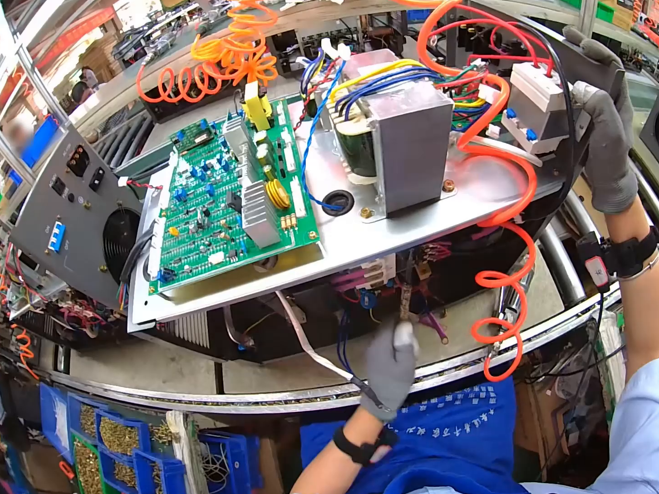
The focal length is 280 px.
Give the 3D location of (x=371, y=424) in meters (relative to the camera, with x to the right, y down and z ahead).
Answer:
(0.049, 0.228, 0.301)

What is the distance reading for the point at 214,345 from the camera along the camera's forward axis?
41.6 centimetres

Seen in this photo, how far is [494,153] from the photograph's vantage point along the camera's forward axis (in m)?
0.23

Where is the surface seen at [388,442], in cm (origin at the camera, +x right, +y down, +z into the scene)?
(8.3, 29.5, 33.7)

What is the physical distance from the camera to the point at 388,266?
0.36 metres

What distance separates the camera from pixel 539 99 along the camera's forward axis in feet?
0.52

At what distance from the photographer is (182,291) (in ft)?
0.82

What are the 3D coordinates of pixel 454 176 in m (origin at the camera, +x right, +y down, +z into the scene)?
(0.123, -0.069, 0.250)

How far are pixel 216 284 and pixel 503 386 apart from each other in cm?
57.5

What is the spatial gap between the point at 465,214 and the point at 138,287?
353 millimetres

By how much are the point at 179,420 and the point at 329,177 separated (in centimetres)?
54.8

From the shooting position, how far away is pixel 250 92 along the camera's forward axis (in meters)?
0.27

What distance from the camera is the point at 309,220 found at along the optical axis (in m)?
0.23

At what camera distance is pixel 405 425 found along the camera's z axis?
46.0 centimetres

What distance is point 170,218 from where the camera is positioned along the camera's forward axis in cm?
27.2
